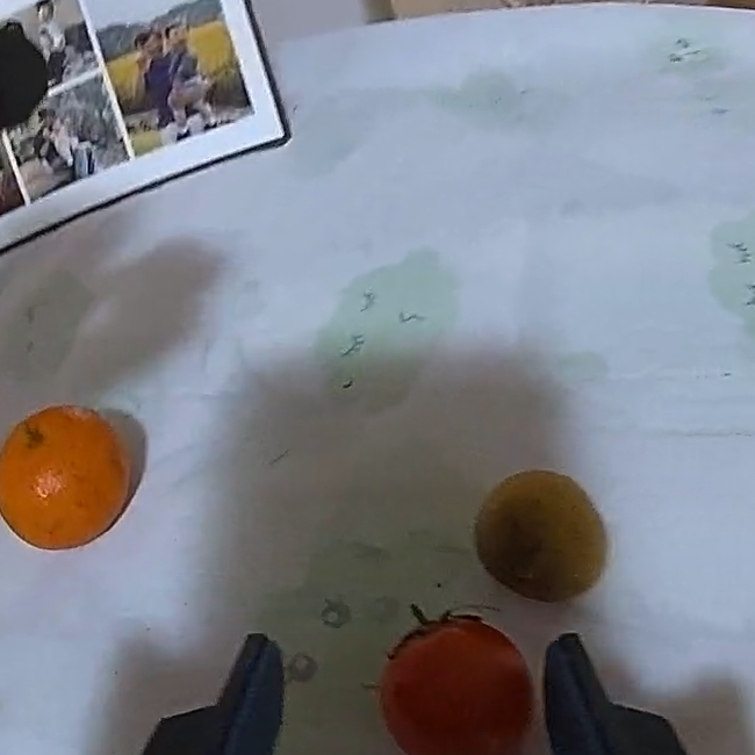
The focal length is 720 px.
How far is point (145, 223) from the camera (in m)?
0.311
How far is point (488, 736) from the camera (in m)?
0.115
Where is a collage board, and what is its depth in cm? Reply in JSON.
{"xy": [135, 96], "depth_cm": 31.4}
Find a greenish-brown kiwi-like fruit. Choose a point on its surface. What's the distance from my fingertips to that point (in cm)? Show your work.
Where the fingertips would meet: pixel (413, 673), depth ≈ 12.9 cm
Greenish-brown kiwi-like fruit: pixel (540, 531), depth ≈ 13.4 cm
Ahead = object depth - fingertip depth = 13.4 - 12.9 = 0.5 cm
Right of the fingertips ≈ 2.4 cm
Down from the fingertips ≈ -2.6 cm
Straight-line distance = √(ahead² + right² + down²) = √(0.5² + 2.4² + (-2.6)²) = 3.6 cm
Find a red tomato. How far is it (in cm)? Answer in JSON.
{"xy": [454, 694], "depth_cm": 11.6}
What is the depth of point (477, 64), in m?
0.353
